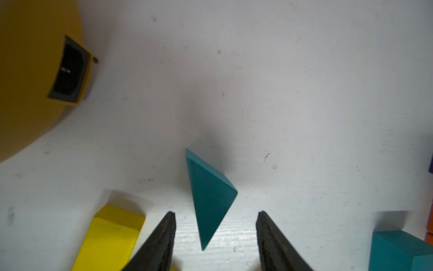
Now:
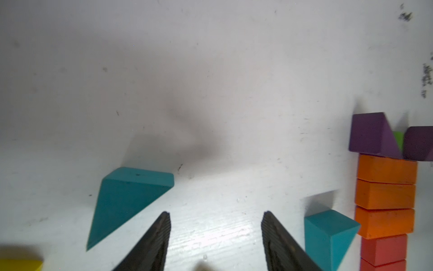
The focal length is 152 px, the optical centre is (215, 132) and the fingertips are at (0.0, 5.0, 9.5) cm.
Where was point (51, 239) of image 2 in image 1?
[154, 200]
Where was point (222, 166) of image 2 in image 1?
[304, 162]
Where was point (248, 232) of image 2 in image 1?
[318, 234]
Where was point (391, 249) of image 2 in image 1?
out of view
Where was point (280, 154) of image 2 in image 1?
[360, 162]
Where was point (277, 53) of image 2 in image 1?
[372, 58]
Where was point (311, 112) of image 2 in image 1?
[396, 124]
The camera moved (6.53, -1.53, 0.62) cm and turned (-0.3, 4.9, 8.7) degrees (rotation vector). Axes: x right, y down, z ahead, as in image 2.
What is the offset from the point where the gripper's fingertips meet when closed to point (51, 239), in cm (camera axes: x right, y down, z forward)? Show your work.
Same point in image 1: (154, 200)
Lens distortion: small
Corrected for the turn = (154, 200) rotated by (0.3, -4.9, -8.7) degrees = (150, 211)
Parallax in x = 150 − 51 = 99 px
Pixels from centre = 150 − 215 = -65 px
Depth = (focal length × move right − pixels from centre × move ahead) / parallax = (152 × 6.53 − (-65) × 0.62) / 99 = (992.56 − (-40.3)) / 99 = 1032.86 / 99 = 10.4 cm
Right of the camera ≈ -11.3 cm
Down from the camera ≈ 6.9 cm
From the fingertips = (right, down, depth) − fingertips = (-11.3, 6.9, 10.4) − (0.0, 5.0, 9.5) = (-11.3, 1.9, 0.9) cm
Between the fingers? no
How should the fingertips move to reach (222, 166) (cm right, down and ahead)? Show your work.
Same point in image 1: (304, 162)
Lens distortion: small
Corrected for the turn = (304, 162) rotated by (0.3, -4.9, -8.7) degrees = (291, 148)
Parallax in x = 291 − 222 = 69 px
Pixels from centre = 291 − 215 = 76 px
Depth = (focal length × move right − pixels from centre × move ahead) / parallax = (152 × 6.53 − 76 × 0.62) / 69 = (992.56 − 47.12) / 69 = 945.44 / 69 = 13.7 cm
Right of the camera ≈ 0.6 cm
Down from the camera ≈ 2.8 cm
From the fingertips = (right, down, depth) − fingertips = (0.6, 2.8, 13.7) − (0.0, 5.0, 9.5) = (0.6, -2.2, 4.2) cm
Between the fingers? no
